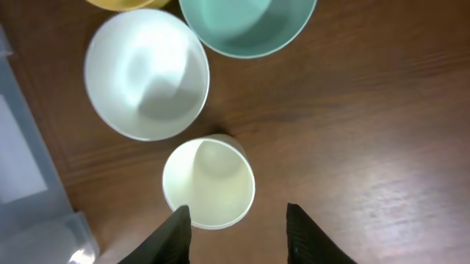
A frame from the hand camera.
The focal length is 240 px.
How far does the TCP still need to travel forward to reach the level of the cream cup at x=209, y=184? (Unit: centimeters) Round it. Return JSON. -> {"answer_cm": 14}
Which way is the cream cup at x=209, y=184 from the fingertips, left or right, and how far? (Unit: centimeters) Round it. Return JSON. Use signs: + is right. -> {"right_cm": -3}
